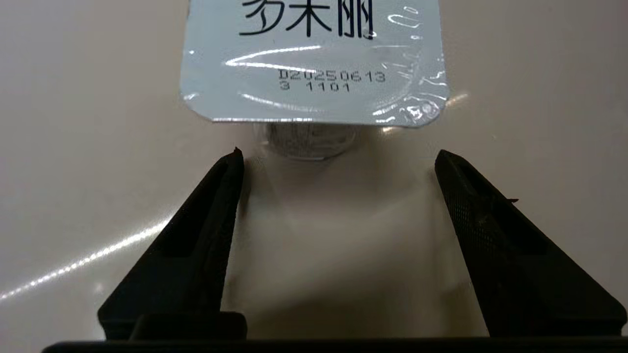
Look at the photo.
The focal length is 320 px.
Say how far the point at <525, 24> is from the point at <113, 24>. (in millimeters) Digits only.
200
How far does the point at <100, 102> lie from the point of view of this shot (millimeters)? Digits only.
134
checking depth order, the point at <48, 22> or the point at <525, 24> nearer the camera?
point at <48, 22>
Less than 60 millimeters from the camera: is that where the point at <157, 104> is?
no
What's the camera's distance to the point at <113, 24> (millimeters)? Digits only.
144
